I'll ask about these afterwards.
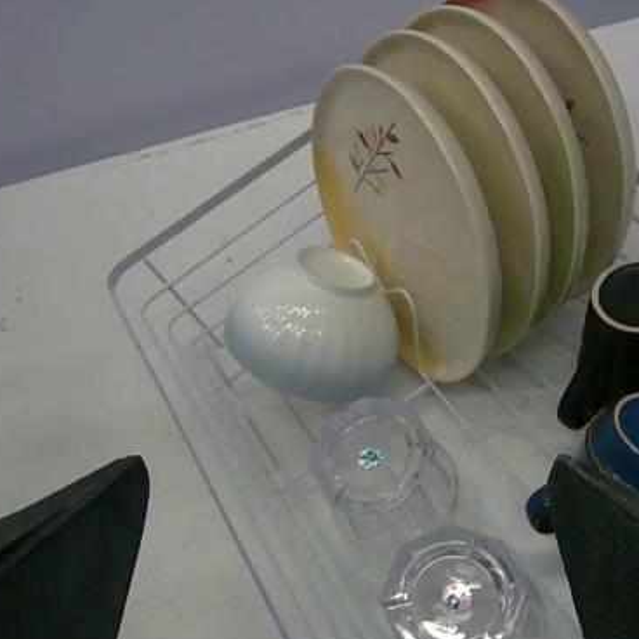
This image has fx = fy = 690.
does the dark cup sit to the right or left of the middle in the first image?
right
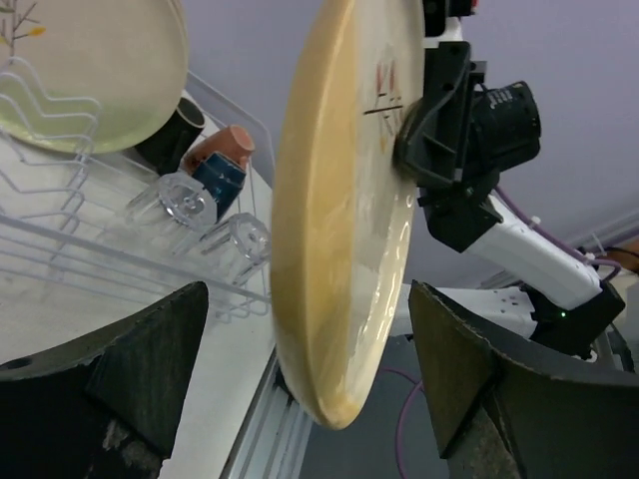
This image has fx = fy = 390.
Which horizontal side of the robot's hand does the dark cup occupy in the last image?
left
